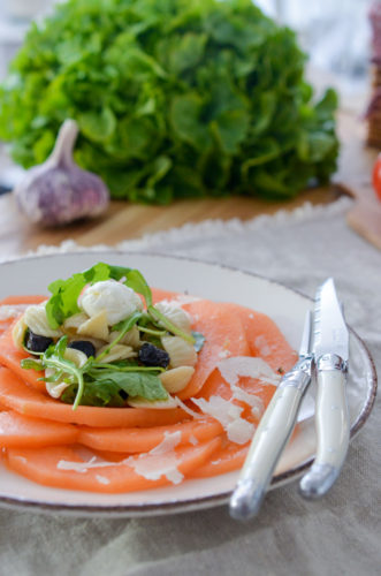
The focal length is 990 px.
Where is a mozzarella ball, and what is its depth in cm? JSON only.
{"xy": [109, 301], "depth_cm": 54.3}
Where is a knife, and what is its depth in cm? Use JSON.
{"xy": [329, 393], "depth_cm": 48.9}
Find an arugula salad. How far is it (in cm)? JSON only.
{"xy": [109, 341], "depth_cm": 54.4}
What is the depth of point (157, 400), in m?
0.512
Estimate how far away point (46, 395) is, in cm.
52.6
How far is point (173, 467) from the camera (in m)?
0.480
